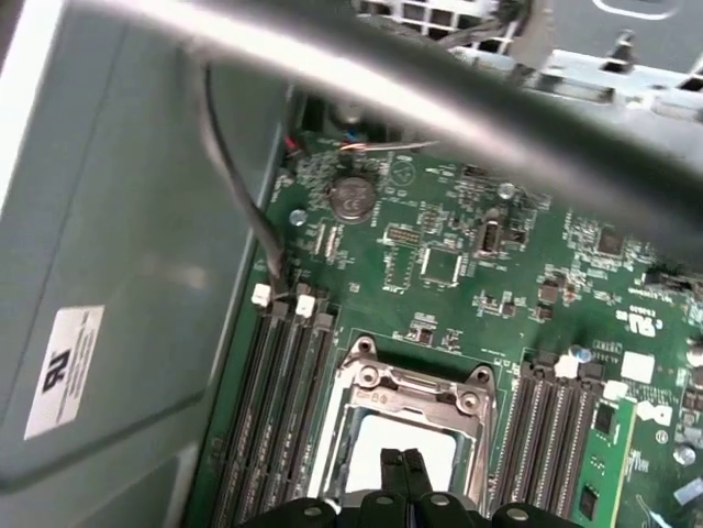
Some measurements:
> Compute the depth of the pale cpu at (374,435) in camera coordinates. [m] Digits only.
0.191
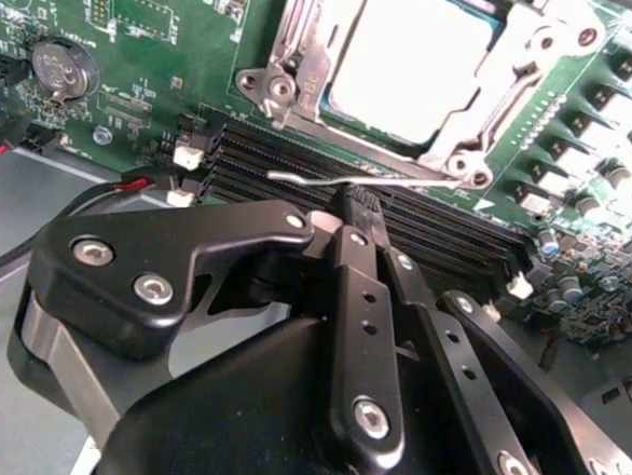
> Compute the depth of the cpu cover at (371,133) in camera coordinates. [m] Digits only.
0.155
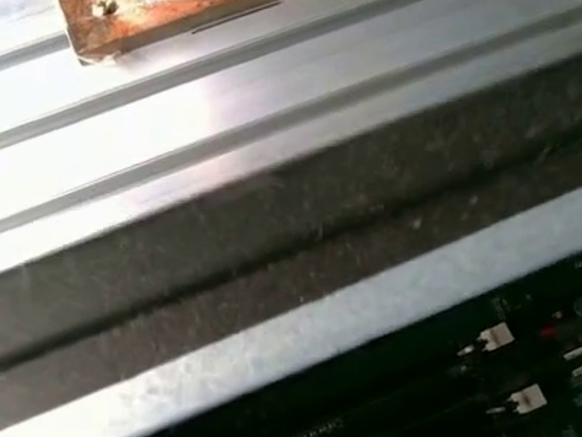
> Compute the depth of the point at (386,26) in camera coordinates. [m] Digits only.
0.265
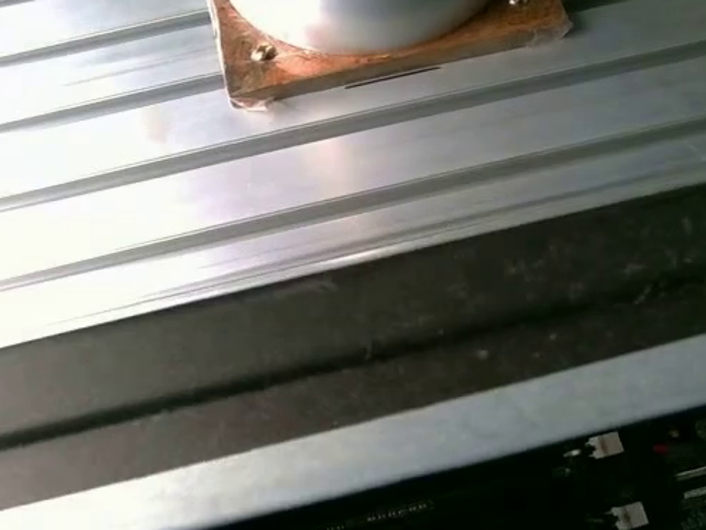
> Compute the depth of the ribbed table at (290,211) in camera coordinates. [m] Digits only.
0.247
